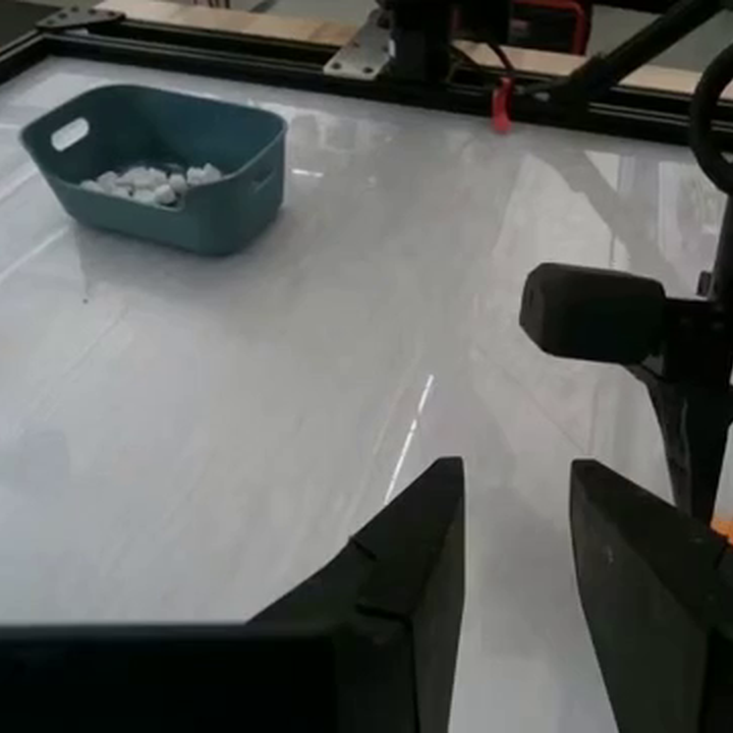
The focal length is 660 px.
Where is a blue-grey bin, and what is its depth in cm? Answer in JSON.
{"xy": [157, 129], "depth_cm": 47.2}
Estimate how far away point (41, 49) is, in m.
0.611
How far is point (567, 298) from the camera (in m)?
0.203
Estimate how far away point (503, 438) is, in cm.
33.5
